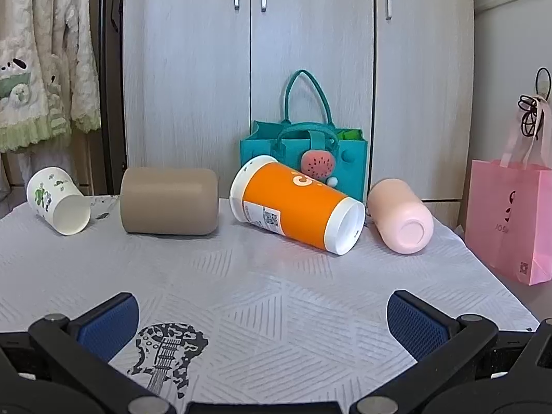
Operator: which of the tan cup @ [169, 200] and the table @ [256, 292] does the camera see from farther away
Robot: The tan cup
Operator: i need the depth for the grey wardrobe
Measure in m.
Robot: 0.973 meters
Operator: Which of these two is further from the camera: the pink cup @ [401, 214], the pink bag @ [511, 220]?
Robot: The pink bag
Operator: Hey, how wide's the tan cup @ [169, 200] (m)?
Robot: 0.075 meters
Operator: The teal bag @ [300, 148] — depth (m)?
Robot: 0.875 meters
